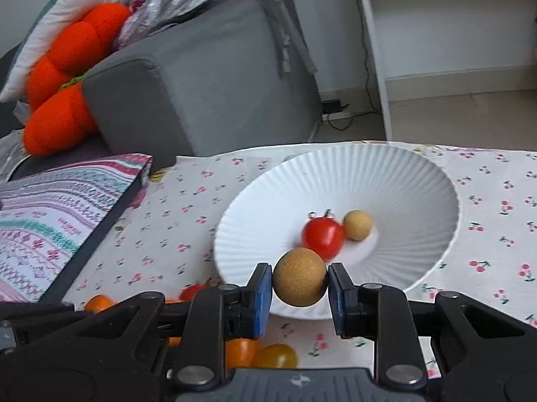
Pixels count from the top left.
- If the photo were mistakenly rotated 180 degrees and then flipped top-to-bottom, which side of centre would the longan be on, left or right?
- Left
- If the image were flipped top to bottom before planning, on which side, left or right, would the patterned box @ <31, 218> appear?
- Left
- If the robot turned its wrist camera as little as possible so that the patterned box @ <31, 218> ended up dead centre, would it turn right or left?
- Left
